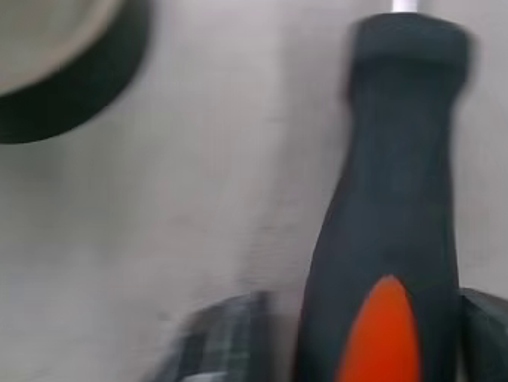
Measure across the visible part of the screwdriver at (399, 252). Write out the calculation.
Physical size ≈ 2.2 cm
Endpoints: (317, 241), (456, 260)
Size in pixels = √((456 - 317)² + (260 - 241)²) = 140 px
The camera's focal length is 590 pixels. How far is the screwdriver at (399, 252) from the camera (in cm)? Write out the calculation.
Distance from the camera = focal length × physical size / size in pixels = 590 × 2.2 / 140 = 9.3 cm
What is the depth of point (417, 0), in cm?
11.7
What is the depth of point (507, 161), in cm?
11.4
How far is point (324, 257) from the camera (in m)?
0.092
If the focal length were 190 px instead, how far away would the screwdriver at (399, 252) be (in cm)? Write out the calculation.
Distance from the camera = focal length × physical size / size in pixels = 190 × 2.2 / 140 = 3.0 cm
